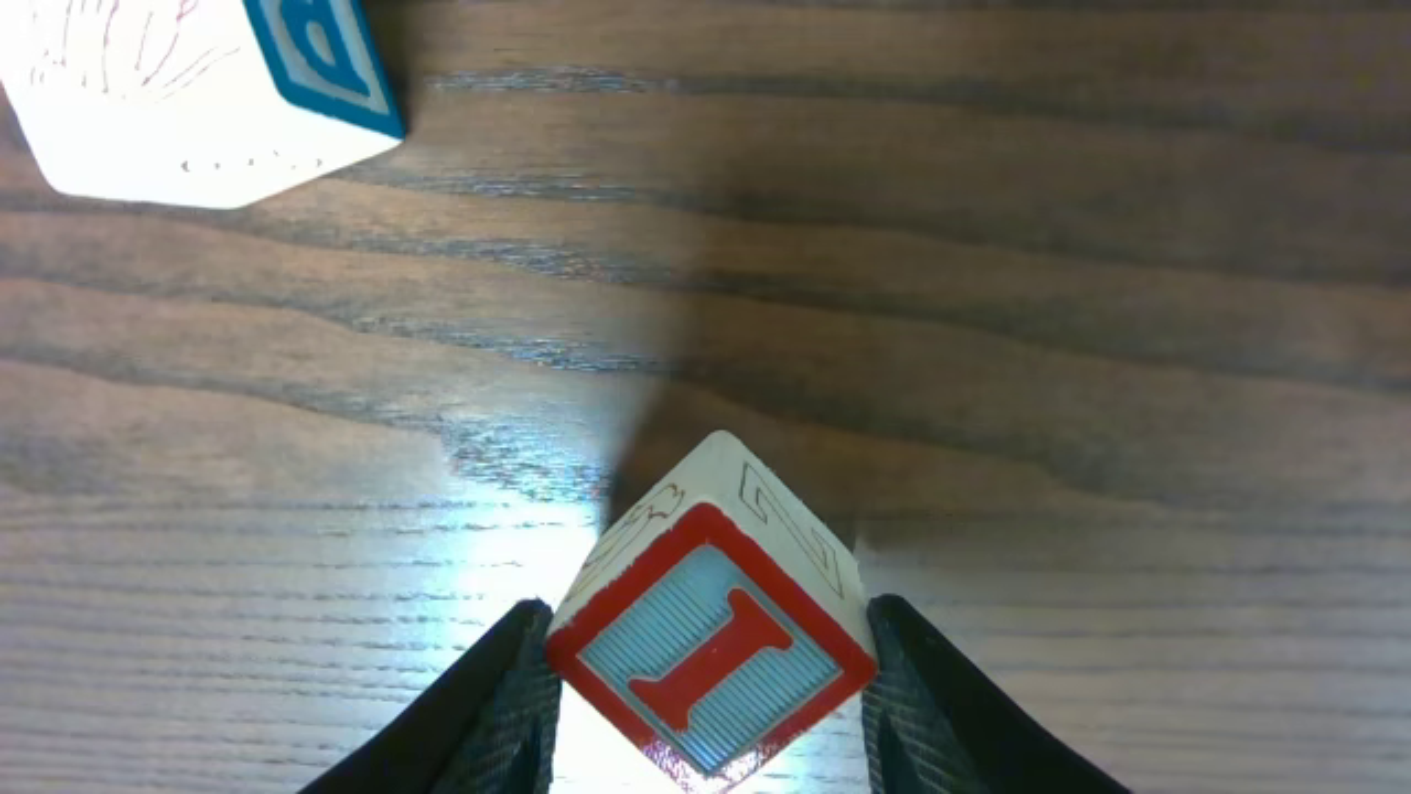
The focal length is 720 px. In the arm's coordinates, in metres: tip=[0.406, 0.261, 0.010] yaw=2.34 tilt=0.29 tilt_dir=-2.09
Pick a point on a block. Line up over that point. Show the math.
Block: pixel (708, 629)
Spot straight below the gripper: (696, 656)
Error right in the picture ≈ 0.003 m
Error up in the picture ≈ 0.010 m
Picture right, in the arm's axes = (cos(yaw), sin(yaw)) = (cos(2.34), sin(2.34)) = (-0.696, 0.718)
Picture up, in the arm's axes = (-sin(yaw), cos(yaw)) = (-0.718, -0.696)
Move = error right × picture right + error up × picture up = 0.003 × (-0.696, 0.718) + 0.010 × (-0.718, -0.696) = (-0.009, -0.005) m
New position = tip + move = (0.406, 0.261) + (-0.009, -0.005) = (0.397, 0.256) m
Distance to move = √((-0.009)² + (-0.005)²) = 0.010 m
Already lined up (within 0.02 m)? 0.010 < 0.02, so yes
